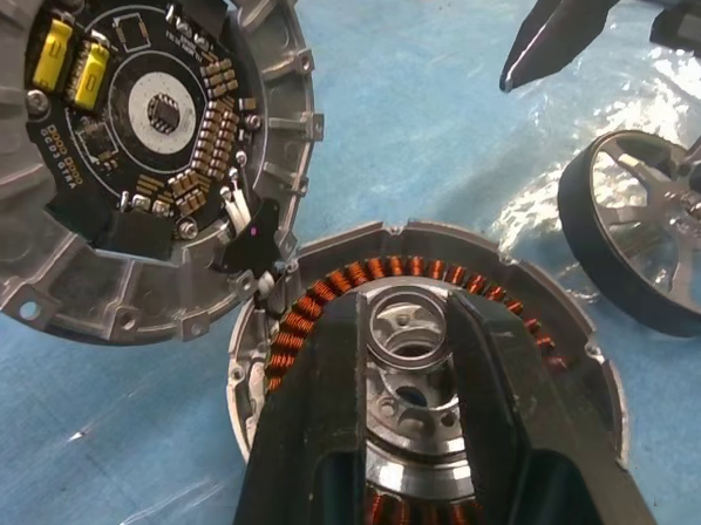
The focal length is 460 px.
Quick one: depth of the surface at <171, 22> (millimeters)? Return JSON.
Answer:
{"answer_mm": 90}
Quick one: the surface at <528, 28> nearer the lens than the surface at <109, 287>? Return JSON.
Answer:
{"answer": false}
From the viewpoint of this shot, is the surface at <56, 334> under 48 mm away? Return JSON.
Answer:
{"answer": false}
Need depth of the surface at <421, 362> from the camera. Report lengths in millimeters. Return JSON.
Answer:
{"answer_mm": 110}
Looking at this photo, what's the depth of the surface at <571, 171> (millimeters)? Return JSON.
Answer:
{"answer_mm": 174}
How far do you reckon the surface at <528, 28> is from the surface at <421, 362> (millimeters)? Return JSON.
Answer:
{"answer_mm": 101}
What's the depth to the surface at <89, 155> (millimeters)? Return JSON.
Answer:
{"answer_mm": 81}
